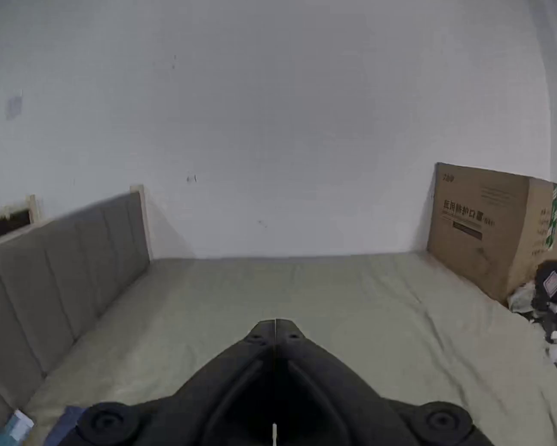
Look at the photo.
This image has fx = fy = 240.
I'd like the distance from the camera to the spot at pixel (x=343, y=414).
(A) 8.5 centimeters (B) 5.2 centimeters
B
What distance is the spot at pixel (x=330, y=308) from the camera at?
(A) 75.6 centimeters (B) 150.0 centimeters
A
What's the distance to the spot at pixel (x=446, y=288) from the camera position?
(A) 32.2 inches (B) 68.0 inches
A
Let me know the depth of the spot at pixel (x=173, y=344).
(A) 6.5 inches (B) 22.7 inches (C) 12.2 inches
B
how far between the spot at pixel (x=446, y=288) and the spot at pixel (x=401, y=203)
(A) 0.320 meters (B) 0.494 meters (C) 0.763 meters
B
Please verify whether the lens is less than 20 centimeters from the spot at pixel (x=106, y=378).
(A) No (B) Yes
A
